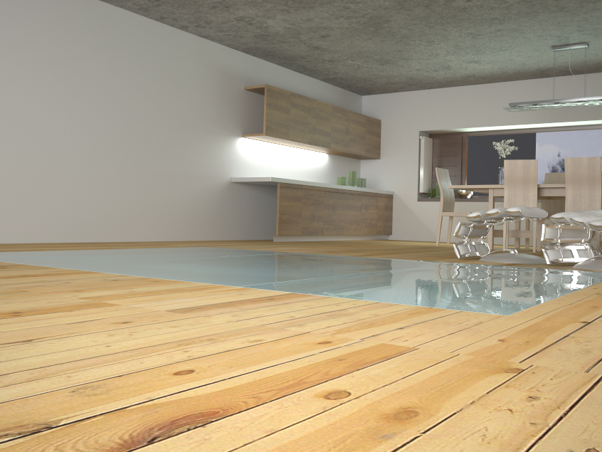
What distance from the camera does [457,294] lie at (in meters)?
2.51

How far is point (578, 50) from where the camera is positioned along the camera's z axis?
7.54 meters

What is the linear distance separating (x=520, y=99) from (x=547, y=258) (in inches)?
211

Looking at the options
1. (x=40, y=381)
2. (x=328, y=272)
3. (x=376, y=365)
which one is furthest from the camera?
(x=328, y=272)

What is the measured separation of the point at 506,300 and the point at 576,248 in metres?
2.63

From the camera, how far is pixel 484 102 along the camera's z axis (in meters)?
9.49

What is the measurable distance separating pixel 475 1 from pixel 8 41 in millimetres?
4340

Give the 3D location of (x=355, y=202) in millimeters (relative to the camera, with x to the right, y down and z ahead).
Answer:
(815, -352, 9403)

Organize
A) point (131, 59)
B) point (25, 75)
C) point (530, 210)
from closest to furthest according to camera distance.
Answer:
point (530, 210) → point (25, 75) → point (131, 59)

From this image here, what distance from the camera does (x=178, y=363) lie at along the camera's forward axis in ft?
4.00

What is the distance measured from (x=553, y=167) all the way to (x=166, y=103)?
5754 mm

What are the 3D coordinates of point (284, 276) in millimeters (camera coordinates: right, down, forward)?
(-81, 248, 3114)

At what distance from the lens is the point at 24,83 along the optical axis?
579 centimetres

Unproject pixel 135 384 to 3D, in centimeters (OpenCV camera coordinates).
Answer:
(-27, 26, 106)

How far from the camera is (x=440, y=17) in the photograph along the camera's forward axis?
6.50 m

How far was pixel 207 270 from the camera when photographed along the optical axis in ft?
10.9

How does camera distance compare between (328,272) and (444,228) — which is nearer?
(328,272)

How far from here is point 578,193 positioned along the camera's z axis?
6502mm

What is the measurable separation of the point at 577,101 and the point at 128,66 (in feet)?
16.8

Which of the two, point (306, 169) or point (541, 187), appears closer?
point (541, 187)

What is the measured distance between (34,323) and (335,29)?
6066 mm

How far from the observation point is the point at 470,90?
9635 millimetres

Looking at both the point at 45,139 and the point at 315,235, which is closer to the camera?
the point at 45,139
